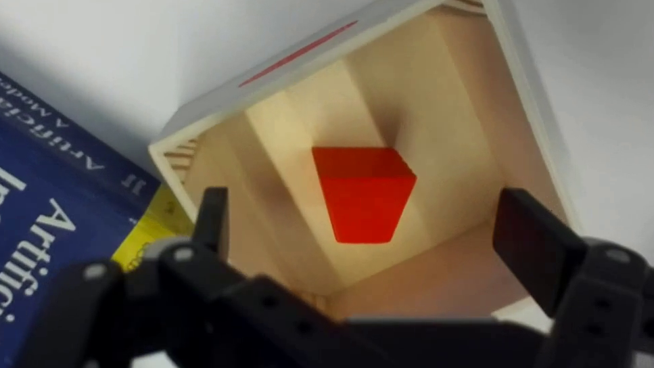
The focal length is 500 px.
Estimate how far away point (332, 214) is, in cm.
22.3
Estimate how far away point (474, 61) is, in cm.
21.2
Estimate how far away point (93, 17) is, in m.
0.227
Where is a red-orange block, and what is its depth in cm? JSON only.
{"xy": [364, 203], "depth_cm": 22.0}
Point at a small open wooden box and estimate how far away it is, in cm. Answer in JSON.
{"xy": [426, 74], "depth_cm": 23.5}
